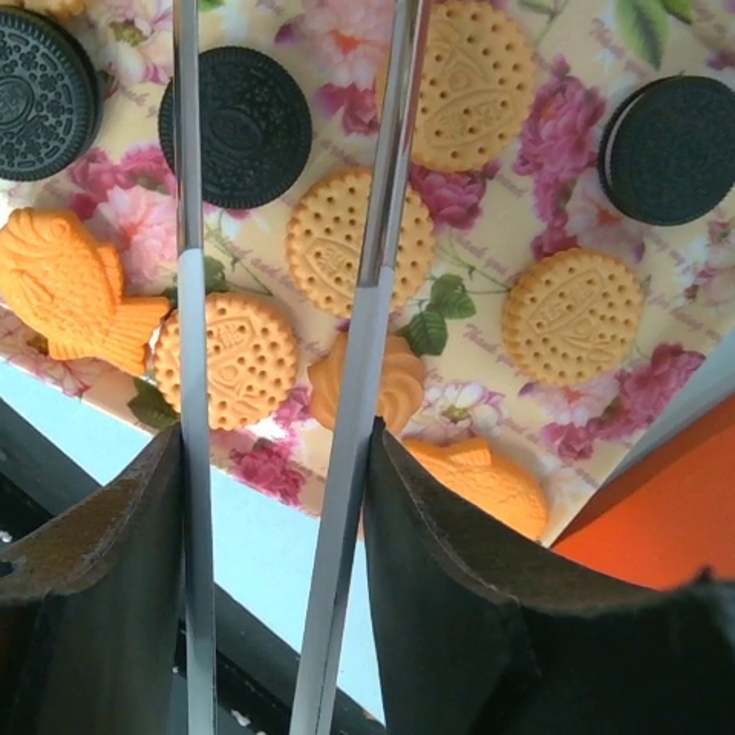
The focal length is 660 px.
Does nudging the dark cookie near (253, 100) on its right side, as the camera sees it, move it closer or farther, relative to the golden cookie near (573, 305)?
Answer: Farther.
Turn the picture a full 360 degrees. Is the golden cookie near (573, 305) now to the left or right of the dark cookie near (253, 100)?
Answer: Right.
